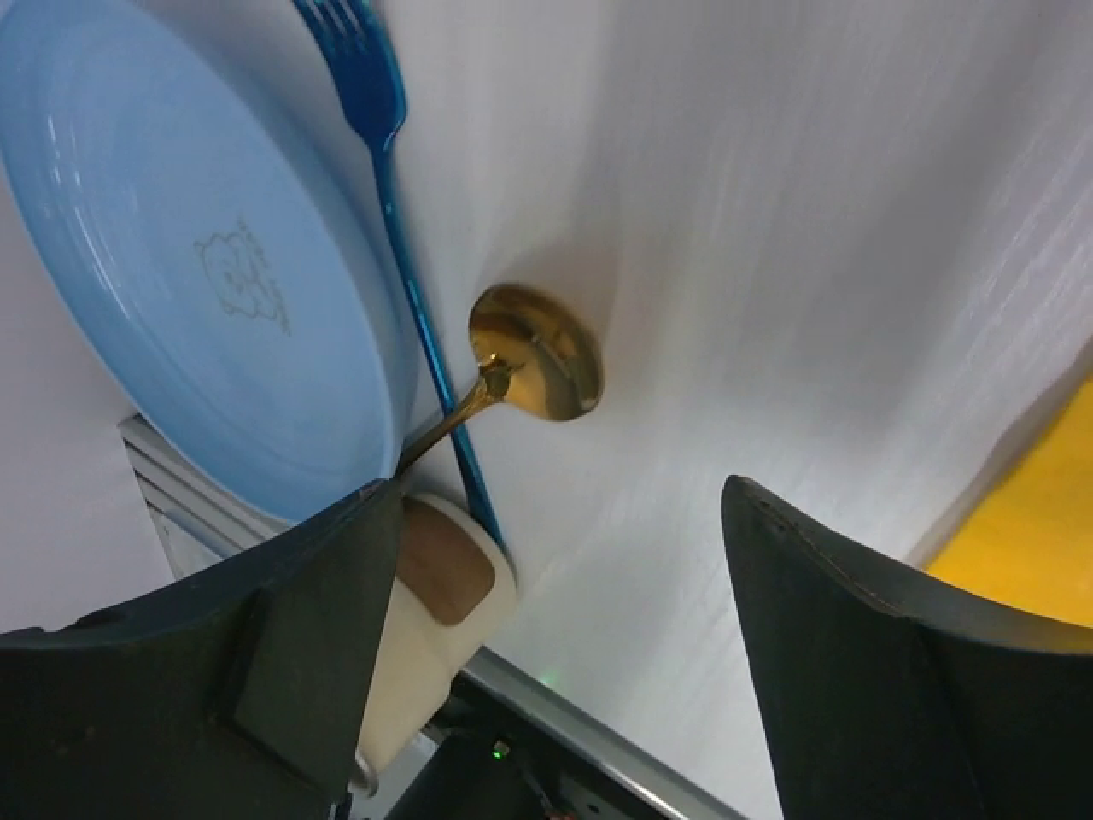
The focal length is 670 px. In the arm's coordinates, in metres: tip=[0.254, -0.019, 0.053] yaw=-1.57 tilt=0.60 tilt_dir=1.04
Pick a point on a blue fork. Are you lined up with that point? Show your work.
Blue fork: pixel (350, 38)
Going straight down, the gripper lands at: (642, 406)
Offset right in the picture ~ -0.084 m
Offset up in the picture ~ 0.086 m
Picture right, in the arm's axes = (cos(yaw), sin(yaw)) = (cos(-1.57), sin(-1.57)) = (0.001, -1.000)
Picture up, in the arm's axes = (-sin(yaw), cos(yaw)) = (1.000, 0.001)
Move = offset right * picture right + offset up * picture up = -0.084 * (0.001, -1.000) + 0.086 * (1.000, 0.001) = (0.086, 0.084) m
New position = tip + move = (0.254, -0.019) + (0.086, 0.084) = (0.340, 0.065) m
Distance to move = sqrt(0.086**2 + 0.084**2) = 0.120 m
Lined up (within 0.02 m)? 0.120 >= 0.02, so no
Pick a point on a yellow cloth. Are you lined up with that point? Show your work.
Yellow cloth: pixel (1022, 550)
Going straight down, the gripper lands at: (642, 406)
Offset right in the picture ~ 0.091 m
Offset up in the picture ~ -0.006 m
Picture right, in the arm's axes = (cos(yaw), sin(yaw)) = (cos(-1.57), sin(-1.57)) = (0.001, -1.000)
Picture up, in the arm's axes = (-sin(yaw), cos(yaw)) = (1.000, 0.001)
Move = offset right * picture right + offset up * picture up = 0.091 * (0.001, -1.000) + (-0.006) * (1.000, 0.001) = (-0.006, -0.091) m
New position = tip + move = (0.254, -0.019) + (-0.006, -0.091) = (0.248, -0.110) m
Distance to move = sqrt((-0.006)**2 + (-0.091)**2) = 0.091 m
Lined up (within 0.02 m)? 0.091 >= 0.02, so no
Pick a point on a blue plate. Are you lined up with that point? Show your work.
Blue plate: pixel (202, 246)
Going straight down, the gripper lands at: (642, 406)
Offset right in the picture ~ -0.183 m
Offset up in the picture ~ 0.014 m
Picture right, in the arm's axes = (cos(yaw), sin(yaw)) = (cos(-1.57), sin(-1.57)) = (0.001, -1.000)
Picture up, in the arm's axes = (-sin(yaw), cos(yaw)) = (1.000, 0.001)
Move = offset right * picture right + offset up * picture up = -0.183 * (0.001, -1.000) + 0.014 * (1.000, 0.001) = (0.014, 0.183) m
New position = tip + move = (0.254, -0.019) + (0.014, 0.183) = (0.268, 0.164) m
Distance to move = sqrt(0.014**2 + 0.183**2) = 0.184 m
Lined up (within 0.02 m)? 0.184 >= 0.02, so no
